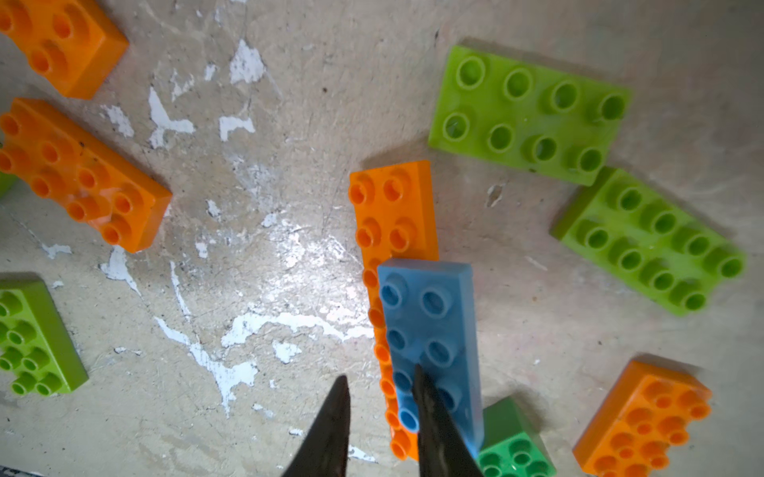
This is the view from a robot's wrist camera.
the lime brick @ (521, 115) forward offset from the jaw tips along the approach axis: 0.040 metres
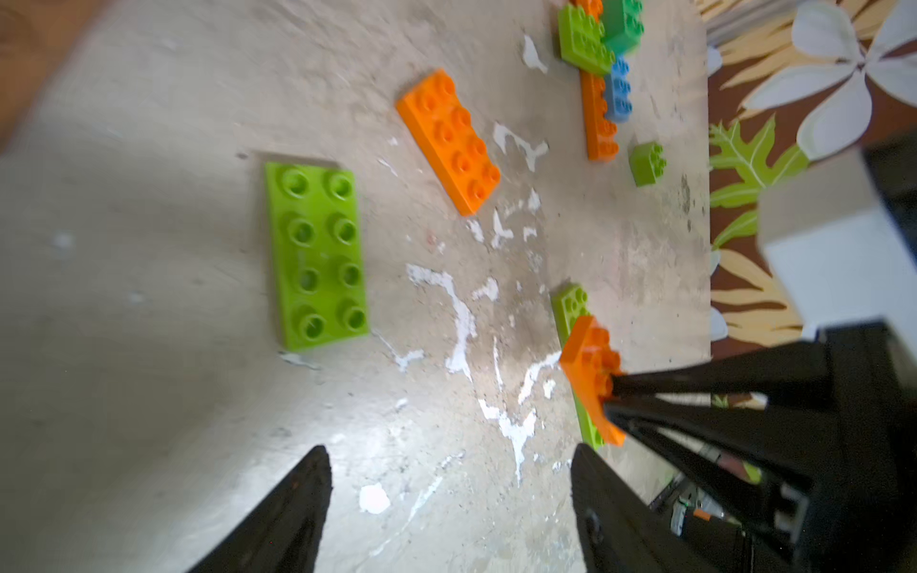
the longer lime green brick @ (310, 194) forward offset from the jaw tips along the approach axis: 0.058 metres
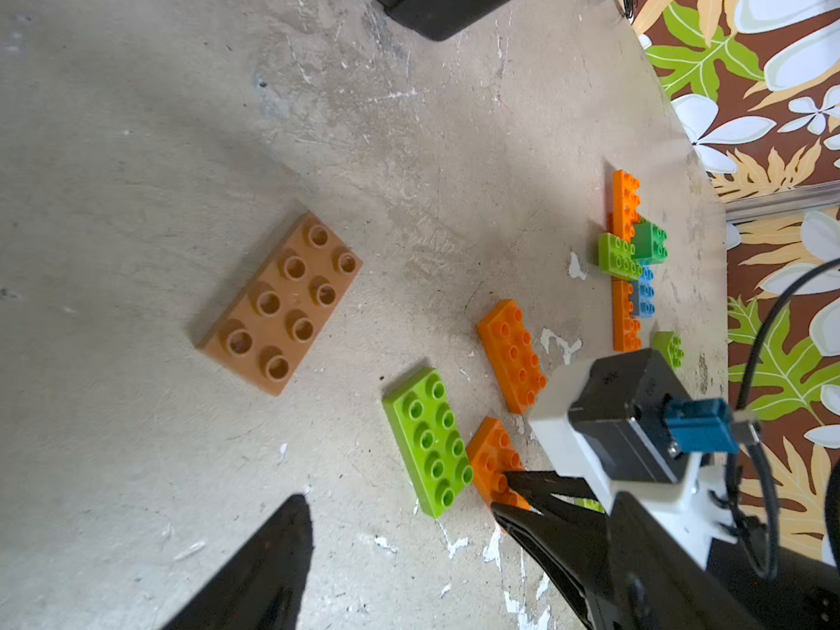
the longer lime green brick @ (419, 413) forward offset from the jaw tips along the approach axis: 0.087 metres
